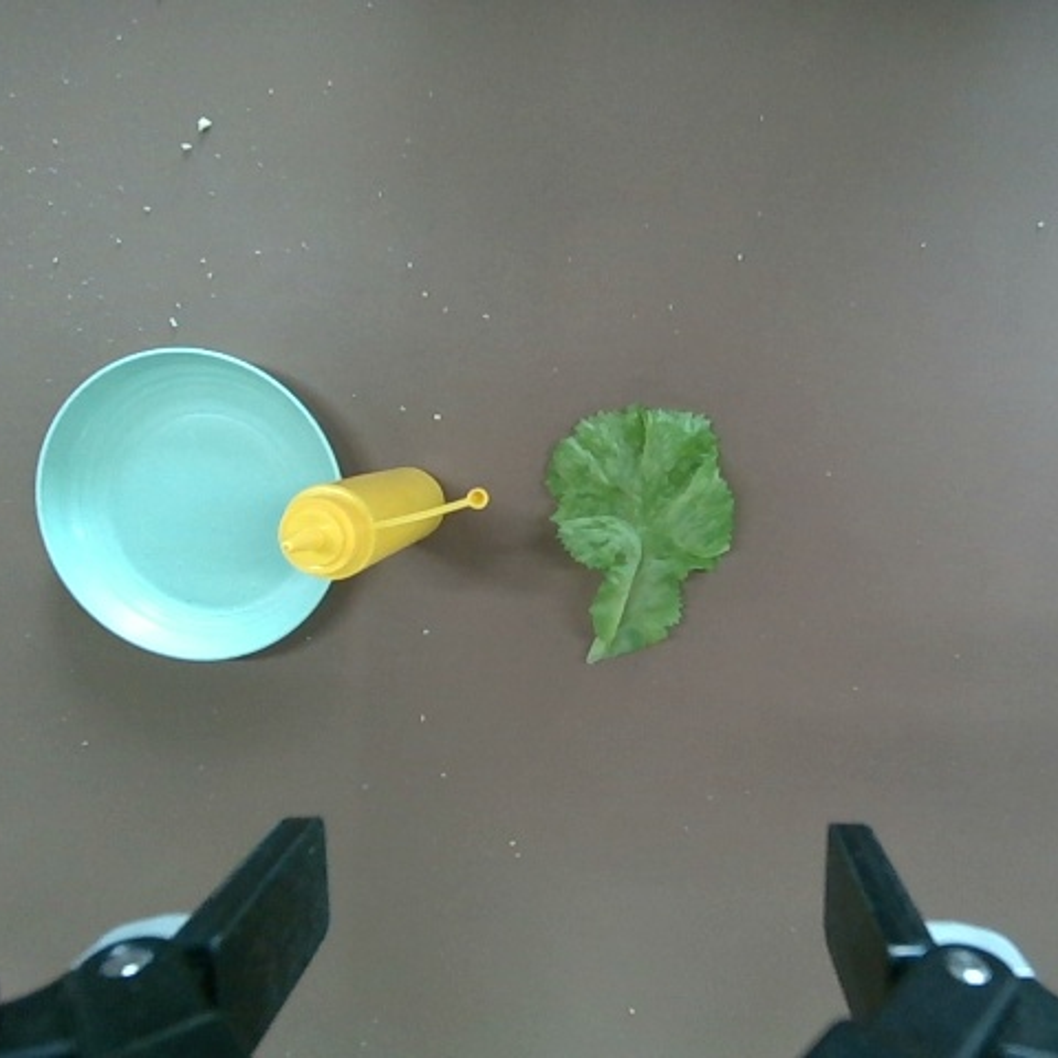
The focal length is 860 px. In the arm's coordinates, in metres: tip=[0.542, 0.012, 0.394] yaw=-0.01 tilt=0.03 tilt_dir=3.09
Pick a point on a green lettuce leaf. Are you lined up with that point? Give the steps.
Green lettuce leaf: pixel (638, 486)
Spot straight below the gripper: (637, 558)
Offset right in the image ~ 0.001 m
Offset up in the image ~ 0.045 m
Image right, in the arm's axes = (cos(yaw), sin(yaw)) = (cos(-0.01), sin(-0.01)) = (1.000, -0.010)
Image up, in the arm's axes = (-sin(yaw), cos(yaw)) = (0.010, 1.000)
Move = offset right * image right + offset up * image up = 0.001 * (1.000, -0.010) + 0.045 * (0.010, 1.000) = (0.001, 0.045) m
Goal = tip + move = (0.542, 0.012) + (0.001, 0.045) = (0.543, 0.057) m
Length of the move = sqrt(0.001**2 + 0.045**2) = 0.045 m
Lined up (within 0.02 m)? 0.045 >= 0.02, so no
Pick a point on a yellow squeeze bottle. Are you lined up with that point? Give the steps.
Yellow squeeze bottle: pixel (353, 523)
Spot straight below the gripper: (637, 558)
Offset right in the image ~ -0.131 m
Offset up in the image ~ 0.037 m
Image right, in the arm's axes = (cos(yaw), sin(yaw)) = (cos(-0.01), sin(-0.01)) = (1.000, -0.010)
Image up, in the arm's axes = (-sin(yaw), cos(yaw)) = (0.010, 1.000)
Move = offset right * image right + offset up * image up = -0.131 * (1.000, -0.010) + 0.037 * (0.010, 1.000) = (-0.131, 0.038) m
Goal = tip + move = (0.542, 0.012) + (-0.131, 0.038) = (0.411, 0.050) m
Length of the move = sqrt((-0.131)**2 + 0.038**2) = 0.136 m
Lined up (within 0.02 m)? 0.136 >= 0.02, so no
